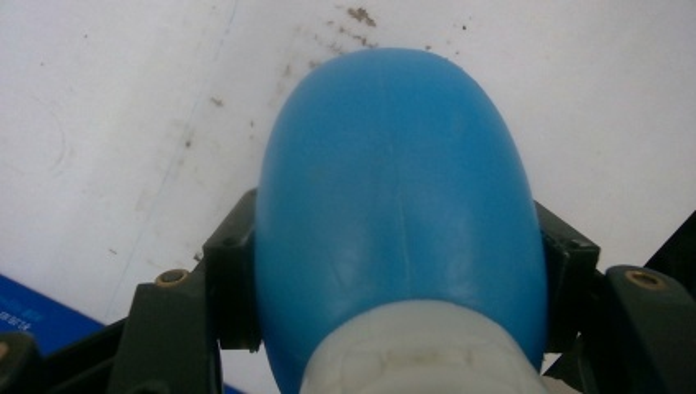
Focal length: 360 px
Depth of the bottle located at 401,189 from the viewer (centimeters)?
6.9 cm from the camera.
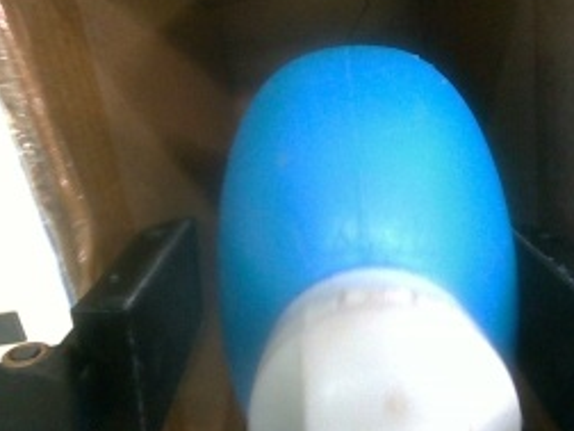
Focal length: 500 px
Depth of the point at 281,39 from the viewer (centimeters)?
22.5 cm from the camera.
